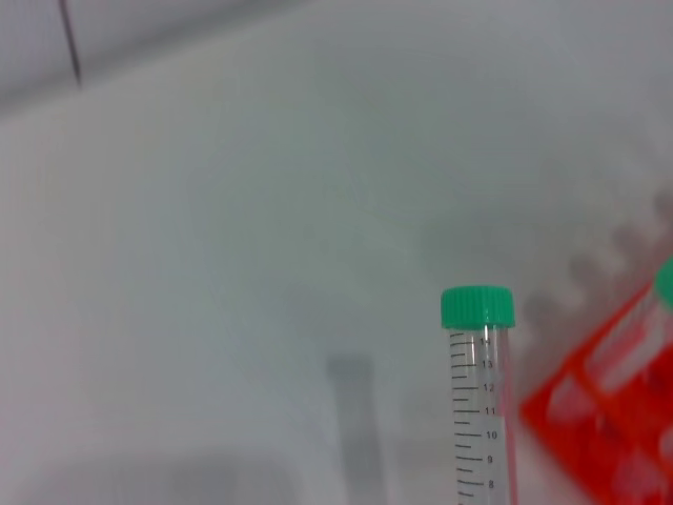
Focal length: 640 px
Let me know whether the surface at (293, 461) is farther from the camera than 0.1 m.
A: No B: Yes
B: Yes

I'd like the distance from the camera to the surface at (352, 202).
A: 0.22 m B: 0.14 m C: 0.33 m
C: 0.33 m

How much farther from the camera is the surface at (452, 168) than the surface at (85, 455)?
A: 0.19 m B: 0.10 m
B: 0.10 m

